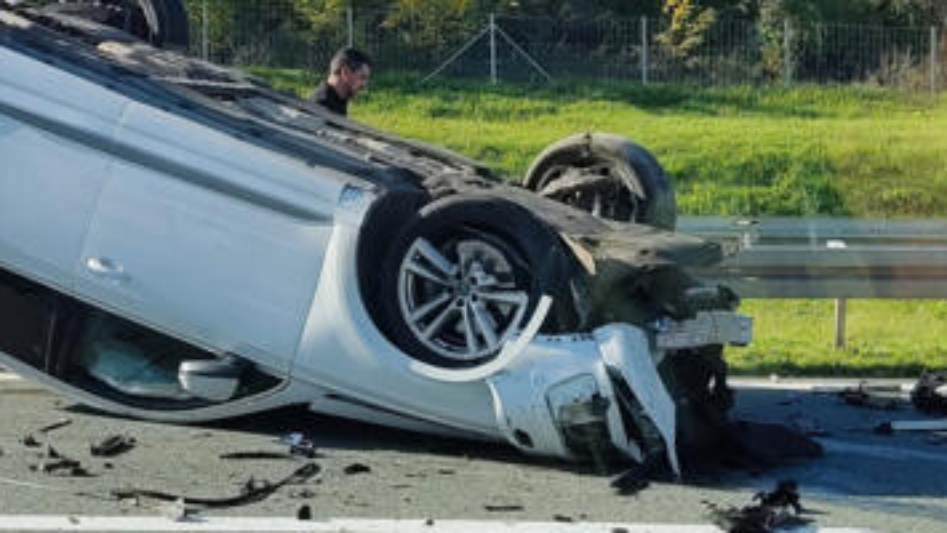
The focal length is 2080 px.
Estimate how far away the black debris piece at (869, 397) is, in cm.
862.5
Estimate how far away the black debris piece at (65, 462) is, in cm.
698.6
